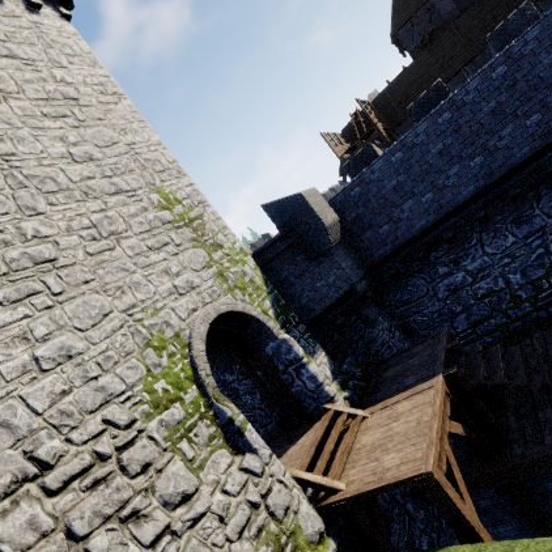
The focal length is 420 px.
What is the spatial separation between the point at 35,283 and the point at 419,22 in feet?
129

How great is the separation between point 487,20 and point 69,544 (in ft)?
129

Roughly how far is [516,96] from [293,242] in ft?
21.9

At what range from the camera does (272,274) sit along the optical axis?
12.3 m

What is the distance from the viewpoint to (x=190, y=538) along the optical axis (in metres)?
5.37

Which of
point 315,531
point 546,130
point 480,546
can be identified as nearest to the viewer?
point 480,546

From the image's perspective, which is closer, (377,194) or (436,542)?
(436,542)

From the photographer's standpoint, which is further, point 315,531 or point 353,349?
point 353,349

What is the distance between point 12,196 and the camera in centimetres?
721

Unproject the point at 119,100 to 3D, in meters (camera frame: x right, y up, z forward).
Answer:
(-4.19, 4.59, 11.63)

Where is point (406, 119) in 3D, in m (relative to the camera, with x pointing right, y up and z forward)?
(10.34, 12.19, 36.10)

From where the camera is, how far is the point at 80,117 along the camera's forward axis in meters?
9.94

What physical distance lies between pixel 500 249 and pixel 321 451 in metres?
8.34

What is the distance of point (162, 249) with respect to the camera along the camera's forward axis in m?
9.30

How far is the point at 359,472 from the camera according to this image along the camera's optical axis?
25.4ft

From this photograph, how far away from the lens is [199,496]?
6.06 m

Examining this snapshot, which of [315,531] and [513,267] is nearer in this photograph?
[315,531]

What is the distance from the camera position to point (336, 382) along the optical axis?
11.1 meters

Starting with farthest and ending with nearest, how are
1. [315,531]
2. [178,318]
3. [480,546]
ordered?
[178,318] → [315,531] → [480,546]

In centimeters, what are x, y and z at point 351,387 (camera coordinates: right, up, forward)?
(201, -305, 1104)

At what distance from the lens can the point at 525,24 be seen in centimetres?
1480

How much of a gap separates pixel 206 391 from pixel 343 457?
129 inches

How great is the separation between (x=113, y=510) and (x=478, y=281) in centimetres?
1242
